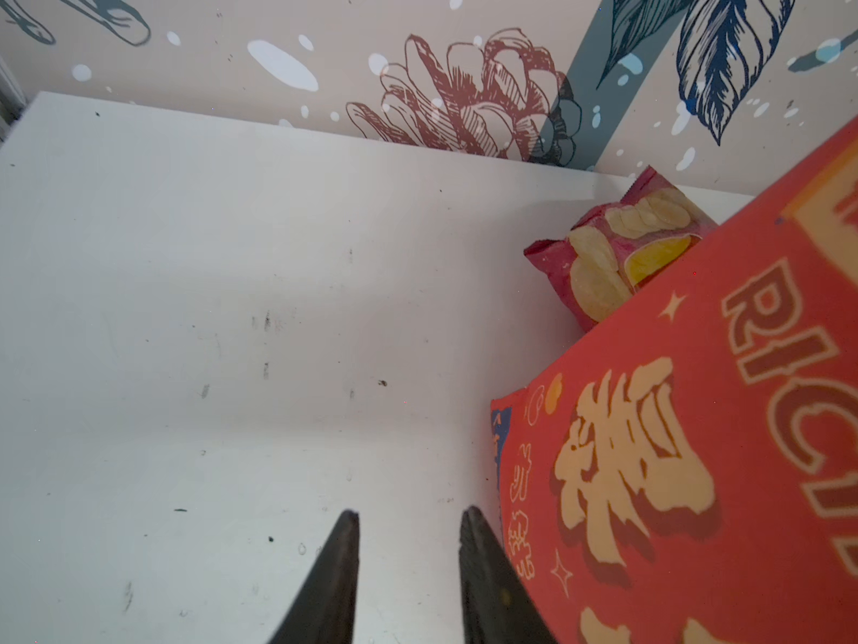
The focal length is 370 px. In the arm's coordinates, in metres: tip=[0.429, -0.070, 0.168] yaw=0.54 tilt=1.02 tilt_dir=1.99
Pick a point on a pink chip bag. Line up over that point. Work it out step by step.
Pink chip bag: pixel (616, 253)
Where the gripper would land: (358, 543)
Gap right in the image: about 0.204 m
Gap up in the image: about 0.198 m
Image right, in the arm's axes = (cos(yaw), sin(yaw)) = (cos(0.54), sin(0.54)) = (0.858, 0.514)
Image up, in the arm's axes = (-sin(yaw), cos(yaw)) = (-0.514, 0.858)
Move = gap right * image right + gap up * image up = 0.204 * (0.858, 0.514) + 0.198 * (-0.514, 0.858) = (0.073, 0.275) m
Target = tip + move = (0.429, -0.070) + (0.073, 0.275) = (0.502, 0.205) m
Distance to move = sqrt(0.073^2 + 0.275^2) = 0.285 m
Lined up already (within 0.02 m)? 0.285 >= 0.02, so no
